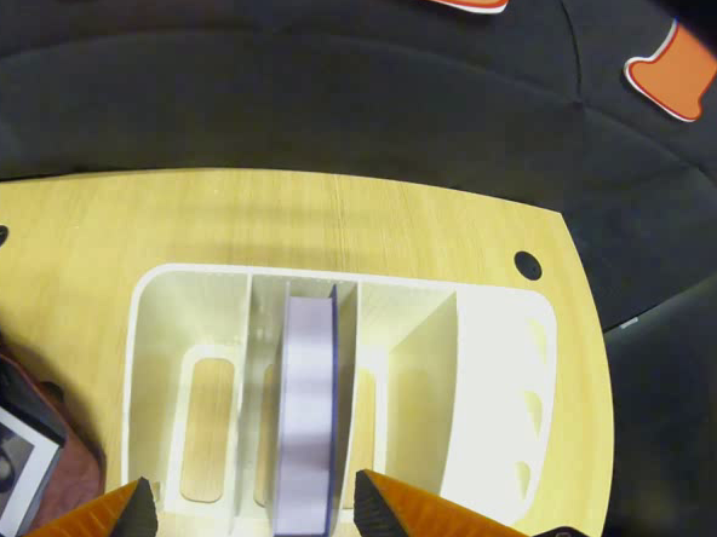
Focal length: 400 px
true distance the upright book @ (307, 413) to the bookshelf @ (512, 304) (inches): 8
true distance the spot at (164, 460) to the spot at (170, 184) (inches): 18
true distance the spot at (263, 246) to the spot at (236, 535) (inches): 16
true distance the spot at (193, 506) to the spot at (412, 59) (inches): 22
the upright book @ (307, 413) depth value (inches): 8
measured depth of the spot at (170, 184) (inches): 21
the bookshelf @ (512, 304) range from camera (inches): 13
